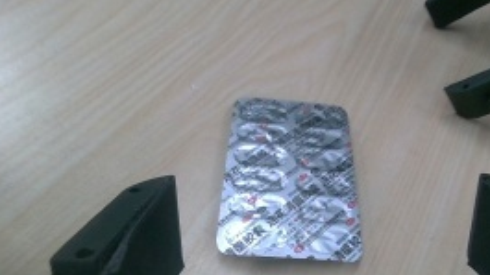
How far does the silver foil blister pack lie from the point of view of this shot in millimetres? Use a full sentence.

Looking through the camera, the silver foil blister pack is about 163 mm away.

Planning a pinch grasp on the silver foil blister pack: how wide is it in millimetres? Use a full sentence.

The breadth of the silver foil blister pack is about 57 mm.

